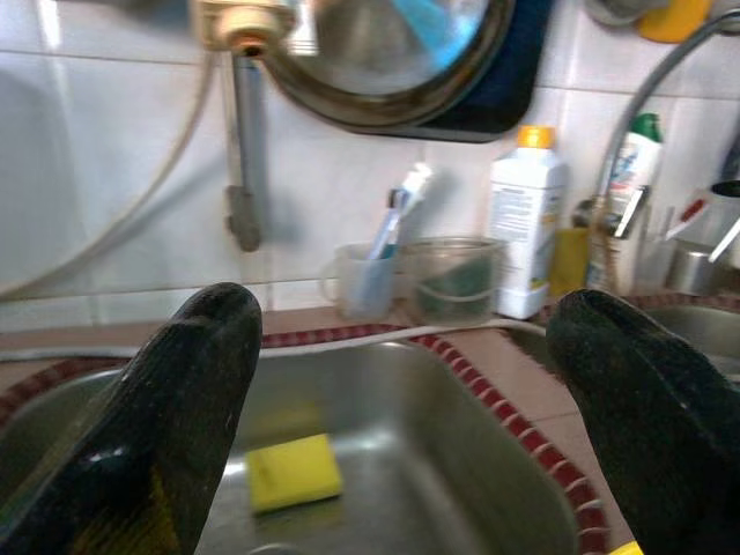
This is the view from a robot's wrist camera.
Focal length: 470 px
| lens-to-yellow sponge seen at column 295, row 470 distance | 0.496 m |
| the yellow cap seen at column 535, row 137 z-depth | 0.526 m |
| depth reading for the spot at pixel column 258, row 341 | 0.101 m |
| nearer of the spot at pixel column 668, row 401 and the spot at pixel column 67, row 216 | the spot at pixel column 668, row 401 |
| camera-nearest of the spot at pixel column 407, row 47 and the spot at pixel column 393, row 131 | the spot at pixel column 407, row 47 |
